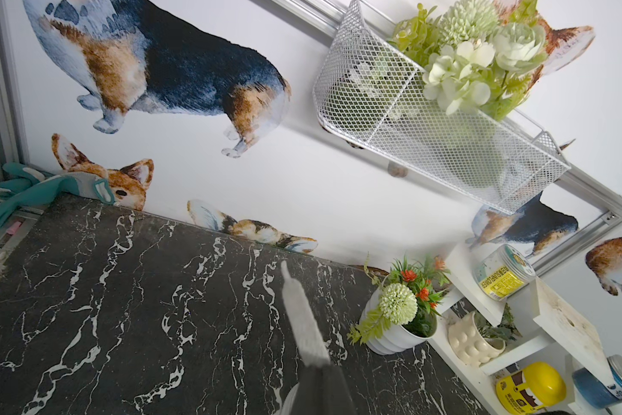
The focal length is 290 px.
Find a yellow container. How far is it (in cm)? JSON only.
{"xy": [531, 390], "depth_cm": 59.4}
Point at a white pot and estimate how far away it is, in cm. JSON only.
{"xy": [474, 349], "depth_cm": 64.4}
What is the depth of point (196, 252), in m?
0.536
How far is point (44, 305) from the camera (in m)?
0.379
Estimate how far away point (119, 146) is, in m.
0.468
